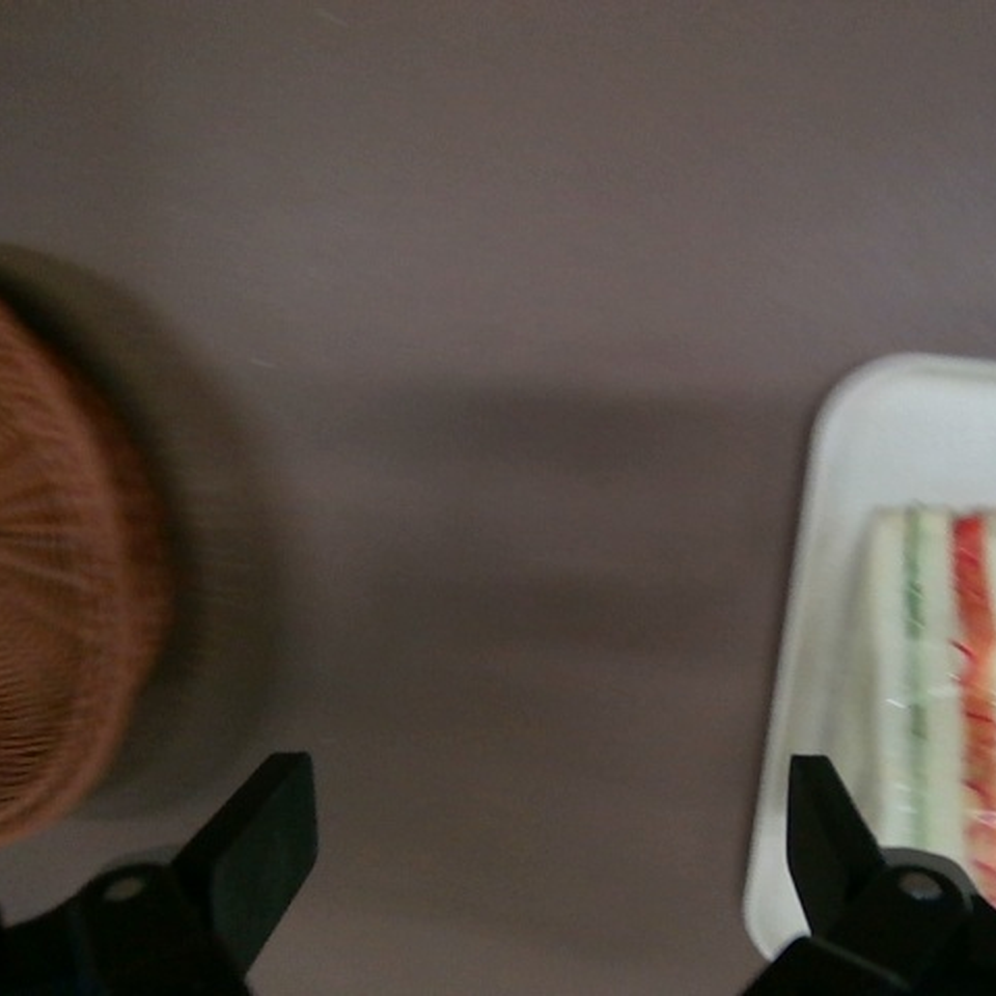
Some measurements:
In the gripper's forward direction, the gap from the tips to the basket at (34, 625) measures 23 centimeters.
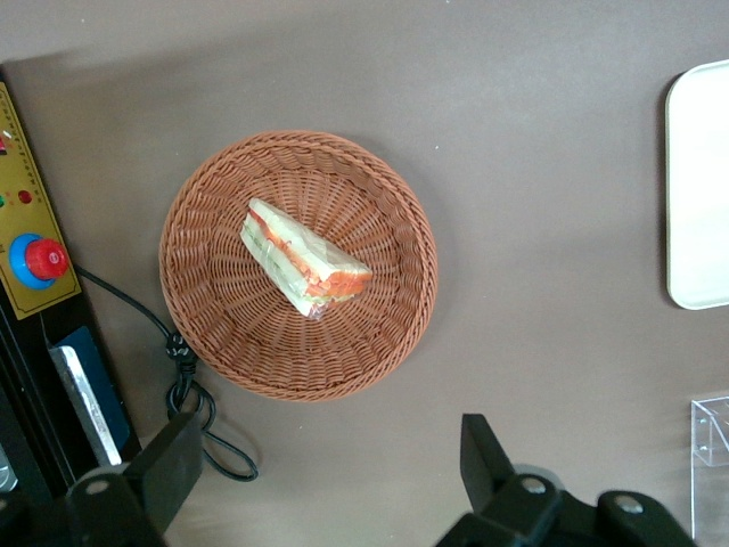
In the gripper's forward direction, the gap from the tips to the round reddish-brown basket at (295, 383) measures 33 centimeters.
